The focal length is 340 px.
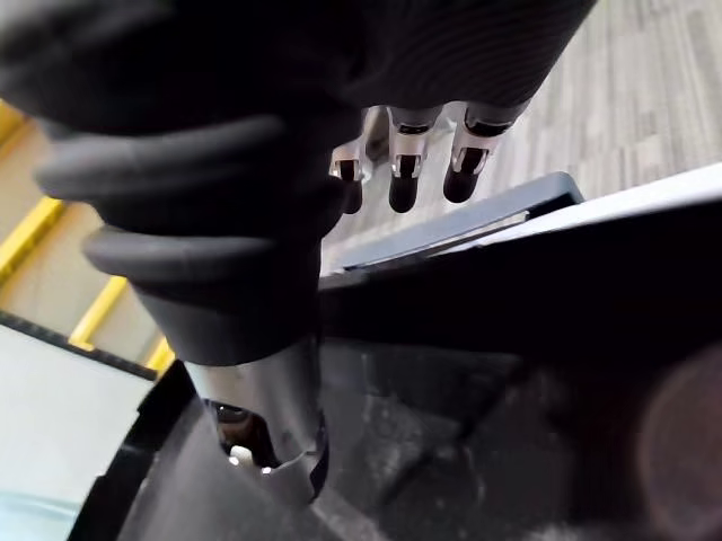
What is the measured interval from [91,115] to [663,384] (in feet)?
0.45

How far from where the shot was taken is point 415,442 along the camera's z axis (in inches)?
4.95

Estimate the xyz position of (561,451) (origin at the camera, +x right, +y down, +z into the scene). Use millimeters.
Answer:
(60, 49, 98)

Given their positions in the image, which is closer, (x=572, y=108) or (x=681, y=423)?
(x=681, y=423)

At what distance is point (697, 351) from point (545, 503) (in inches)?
2.31

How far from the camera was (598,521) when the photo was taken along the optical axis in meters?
0.09

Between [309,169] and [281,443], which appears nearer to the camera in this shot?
[309,169]

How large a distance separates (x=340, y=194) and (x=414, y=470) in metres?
0.10

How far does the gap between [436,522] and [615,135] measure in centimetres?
93.9

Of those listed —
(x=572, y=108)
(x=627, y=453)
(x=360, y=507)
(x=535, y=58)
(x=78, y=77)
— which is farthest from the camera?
(x=572, y=108)

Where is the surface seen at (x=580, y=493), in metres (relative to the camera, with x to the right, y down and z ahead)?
(0.060, 0.056, 0.090)

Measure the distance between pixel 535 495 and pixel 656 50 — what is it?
3.696 feet

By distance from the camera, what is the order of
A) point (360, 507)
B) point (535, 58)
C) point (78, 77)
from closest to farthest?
point (78, 77), point (535, 58), point (360, 507)

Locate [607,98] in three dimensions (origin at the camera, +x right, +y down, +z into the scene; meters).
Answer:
(0.612, -0.441, 0.819)

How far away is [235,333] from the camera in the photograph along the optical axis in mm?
60

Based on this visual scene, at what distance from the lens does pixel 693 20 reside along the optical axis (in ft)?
2.44

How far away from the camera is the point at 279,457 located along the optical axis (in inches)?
3.12

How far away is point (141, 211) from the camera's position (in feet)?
0.16

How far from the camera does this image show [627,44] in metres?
0.86

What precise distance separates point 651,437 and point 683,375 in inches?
0.76

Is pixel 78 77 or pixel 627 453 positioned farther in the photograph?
pixel 627 453

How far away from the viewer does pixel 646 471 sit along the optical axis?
85 millimetres

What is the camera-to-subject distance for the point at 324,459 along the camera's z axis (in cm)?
9.0
